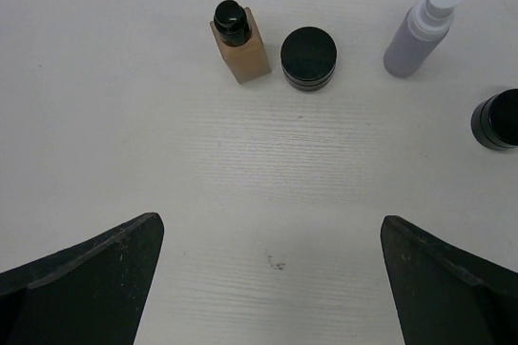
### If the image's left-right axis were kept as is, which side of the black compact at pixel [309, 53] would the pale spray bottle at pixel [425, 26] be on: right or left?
right

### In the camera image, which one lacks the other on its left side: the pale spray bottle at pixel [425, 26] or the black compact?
the black compact

